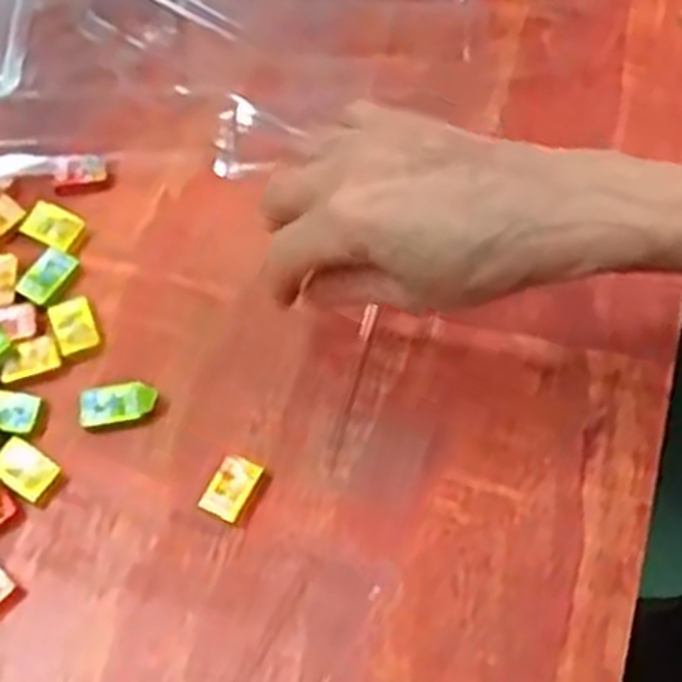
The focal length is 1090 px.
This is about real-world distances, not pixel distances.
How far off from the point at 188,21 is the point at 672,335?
263mm

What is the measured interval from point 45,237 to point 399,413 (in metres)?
0.18

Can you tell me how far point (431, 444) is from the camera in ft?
1.45

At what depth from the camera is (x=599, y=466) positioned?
43.3cm

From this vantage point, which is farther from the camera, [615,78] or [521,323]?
[615,78]

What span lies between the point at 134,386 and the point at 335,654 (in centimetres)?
13.6

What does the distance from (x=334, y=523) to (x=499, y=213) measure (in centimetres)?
14.1

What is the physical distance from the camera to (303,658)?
0.41 m

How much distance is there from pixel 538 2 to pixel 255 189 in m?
0.17

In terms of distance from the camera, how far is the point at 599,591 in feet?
1.35

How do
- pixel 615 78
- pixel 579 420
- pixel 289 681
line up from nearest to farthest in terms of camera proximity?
pixel 289 681 → pixel 579 420 → pixel 615 78

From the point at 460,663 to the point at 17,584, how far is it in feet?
0.57

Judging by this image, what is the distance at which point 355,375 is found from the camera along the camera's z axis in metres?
0.46

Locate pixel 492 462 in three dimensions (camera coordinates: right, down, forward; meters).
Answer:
(0.061, 0.049, 0.436)

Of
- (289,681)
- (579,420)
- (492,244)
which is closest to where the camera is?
(492,244)

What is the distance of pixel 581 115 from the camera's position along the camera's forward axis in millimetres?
512

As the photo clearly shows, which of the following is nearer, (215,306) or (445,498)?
(445,498)

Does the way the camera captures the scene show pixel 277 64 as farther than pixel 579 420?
Yes

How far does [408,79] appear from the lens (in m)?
0.52

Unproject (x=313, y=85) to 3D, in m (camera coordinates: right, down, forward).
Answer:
(-0.013, -0.120, 0.520)

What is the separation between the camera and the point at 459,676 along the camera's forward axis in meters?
0.40

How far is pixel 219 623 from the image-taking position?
0.41 m

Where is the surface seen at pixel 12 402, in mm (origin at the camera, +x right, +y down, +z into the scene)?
(-135, 25, 450)
